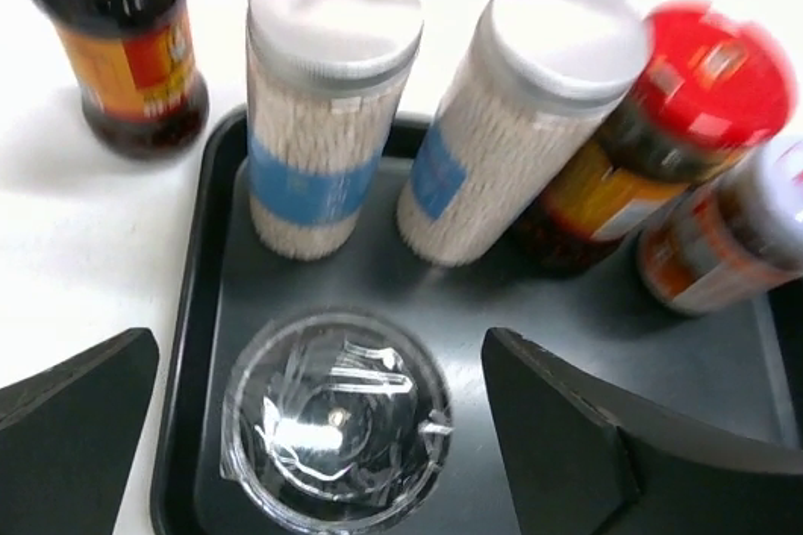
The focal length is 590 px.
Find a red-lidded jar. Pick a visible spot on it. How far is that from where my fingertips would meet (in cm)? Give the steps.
Where the fingertips would meet: pixel (316, 342), depth ≈ 14.9 cm
Red-lidded jar: pixel (712, 94), depth ≈ 21.2 cm
Ahead = object depth - fingertip depth = 21.2 - 14.9 = 6.3 cm
Right of the fingertips ≈ 14.2 cm
Down from the fingertips ≈ -8.3 cm
Total distance = √(ahead² + right² + down²) = √(6.3² + 14.2² + (-8.3)²) = 17.6 cm
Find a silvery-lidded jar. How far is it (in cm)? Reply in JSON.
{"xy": [335, 18], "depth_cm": 18.6}
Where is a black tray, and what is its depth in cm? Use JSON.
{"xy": [743, 370], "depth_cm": 32.4}
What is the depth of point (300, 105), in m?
0.197
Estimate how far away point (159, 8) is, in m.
0.230
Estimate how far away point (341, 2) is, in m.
0.188
